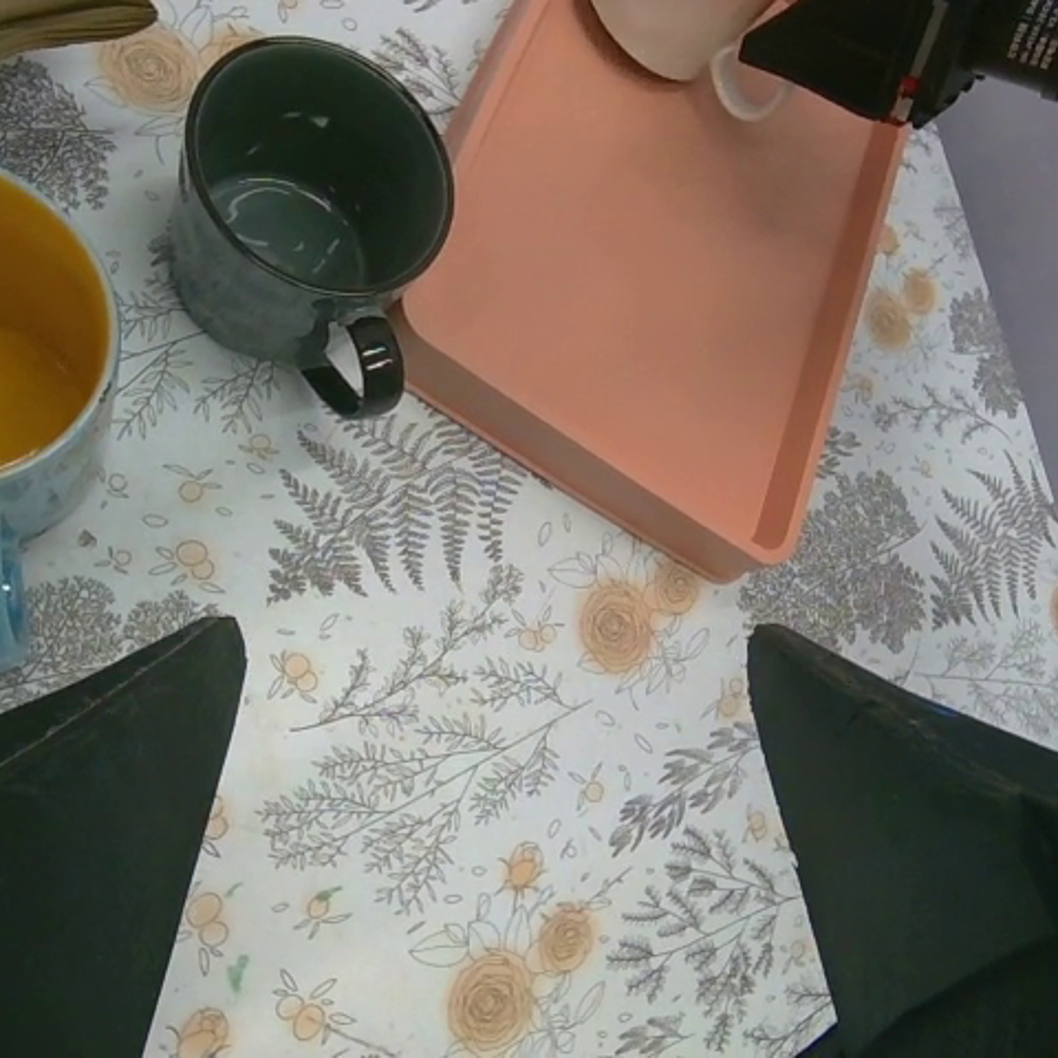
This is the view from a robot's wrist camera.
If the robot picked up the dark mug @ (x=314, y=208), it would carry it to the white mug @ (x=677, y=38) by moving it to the right in the frame.
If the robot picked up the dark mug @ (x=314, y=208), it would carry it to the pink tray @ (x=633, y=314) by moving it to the right in the frame.
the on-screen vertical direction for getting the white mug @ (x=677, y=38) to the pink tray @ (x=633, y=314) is down
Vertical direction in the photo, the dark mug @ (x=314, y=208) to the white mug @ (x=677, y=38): up.
